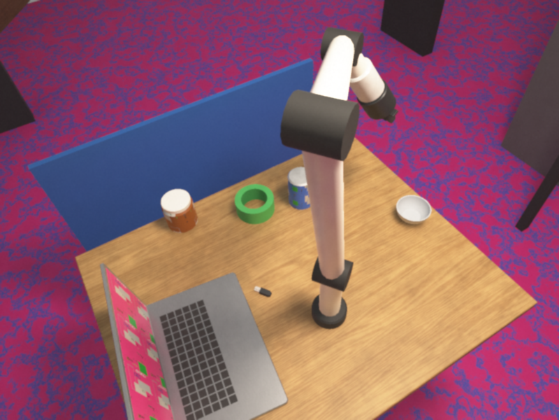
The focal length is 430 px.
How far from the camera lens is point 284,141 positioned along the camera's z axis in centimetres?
47.5

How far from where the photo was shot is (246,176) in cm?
170.5

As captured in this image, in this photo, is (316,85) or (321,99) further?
(316,85)

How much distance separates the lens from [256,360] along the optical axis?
3.177 ft

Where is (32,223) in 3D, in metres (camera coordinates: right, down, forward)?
(-1.425, 0.079, 2.471)

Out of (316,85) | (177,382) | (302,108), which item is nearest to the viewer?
(302,108)

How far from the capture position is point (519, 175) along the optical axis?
2522mm

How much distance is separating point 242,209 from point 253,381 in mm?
464

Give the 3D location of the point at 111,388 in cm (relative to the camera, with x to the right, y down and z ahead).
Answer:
(-72.7, 76.9, 185.4)

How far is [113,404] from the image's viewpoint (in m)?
1.809

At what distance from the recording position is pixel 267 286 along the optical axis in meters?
1.102

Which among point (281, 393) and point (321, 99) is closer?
point (321, 99)

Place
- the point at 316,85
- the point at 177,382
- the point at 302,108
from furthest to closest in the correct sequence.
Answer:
the point at 177,382, the point at 316,85, the point at 302,108

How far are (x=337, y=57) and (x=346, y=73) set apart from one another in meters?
0.062

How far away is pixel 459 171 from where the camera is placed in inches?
100.93

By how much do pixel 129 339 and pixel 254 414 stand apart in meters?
0.303

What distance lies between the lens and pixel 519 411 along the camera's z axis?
1.714m

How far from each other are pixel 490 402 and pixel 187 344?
1.386 meters

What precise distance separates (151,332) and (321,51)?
2.401 feet

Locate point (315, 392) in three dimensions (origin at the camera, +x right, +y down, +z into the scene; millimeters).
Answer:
(78, 395, 930)

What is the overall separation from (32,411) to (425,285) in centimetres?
171.8

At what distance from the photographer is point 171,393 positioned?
93.2 centimetres

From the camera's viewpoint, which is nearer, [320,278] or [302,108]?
[302,108]
